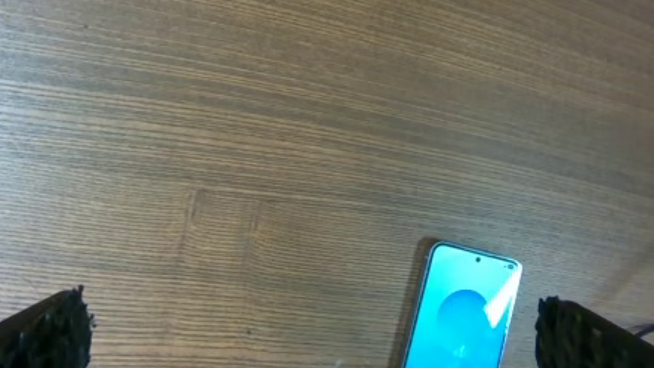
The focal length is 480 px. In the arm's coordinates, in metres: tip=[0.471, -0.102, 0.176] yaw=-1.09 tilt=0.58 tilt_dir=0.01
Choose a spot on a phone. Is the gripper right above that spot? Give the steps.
Phone: at (472, 277)
Spot straight below the gripper: (226, 227)
Offset right in the image: about 0.158 m
Offset up in the image: about -0.034 m
Image right, in the arm's axes = (cos(yaw), sin(yaw)) = (cos(-1.09), sin(-1.09)) = (0.462, -0.887)
Image up, in the arm's axes = (-sin(yaw), cos(yaw)) = (0.887, 0.462)
Move = offset right * image right + offset up * image up = 0.158 * (0.462, -0.887) + (-0.034) * (0.887, 0.462) = (0.043, -0.156) m
Target = tip + move = (0.471, -0.102) + (0.043, -0.156) = (0.514, -0.258) m
Length of the move = sqrt(0.043^2 + (-0.156)^2) = 0.162 m
Lined up (within 0.02 m)? 0.162 >= 0.02, so no
